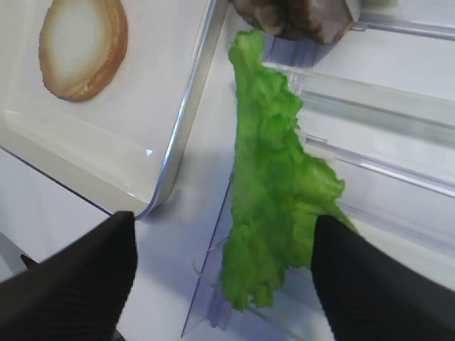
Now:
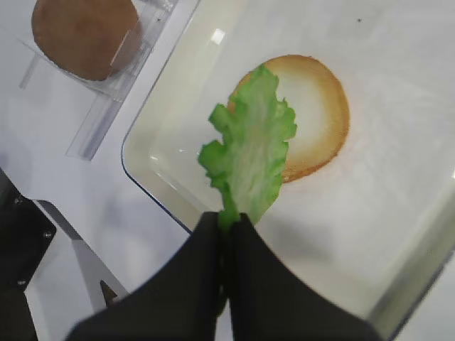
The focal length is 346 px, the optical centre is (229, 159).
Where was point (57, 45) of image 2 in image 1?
out of view
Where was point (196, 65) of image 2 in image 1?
[22, 23]
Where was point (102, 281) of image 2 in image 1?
[21, 255]
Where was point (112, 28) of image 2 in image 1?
out of view
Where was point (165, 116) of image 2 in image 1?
[7, 76]
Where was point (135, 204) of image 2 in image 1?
[3, 163]
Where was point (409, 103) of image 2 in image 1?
out of view
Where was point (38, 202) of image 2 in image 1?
out of view
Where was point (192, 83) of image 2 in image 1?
[22, 40]
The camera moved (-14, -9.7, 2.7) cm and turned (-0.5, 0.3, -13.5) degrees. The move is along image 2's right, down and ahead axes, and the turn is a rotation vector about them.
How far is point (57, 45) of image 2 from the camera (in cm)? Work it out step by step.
In image 1: out of view, so can't triangulate
Depth ≈ 30.1 cm
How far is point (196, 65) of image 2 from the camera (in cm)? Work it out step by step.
In image 1: (22, 23)
Lens distortion: small
Corrected for the turn = (22, 23) rotated by (0.5, -0.3, 13.5) degrees = (57, -26)
Parallax in x = 57 - 196 = -139 px
Pixels from centre = 57 - 229 = -172 px
Depth = (focal length * move right - pixels from centre * move ahead) / parallax = (346 * (-14) - (-172) * 2.7) / (-139) = (-4844 - (-464.4)) / (-139) = -4379.6 / (-139) = 31.5 cm
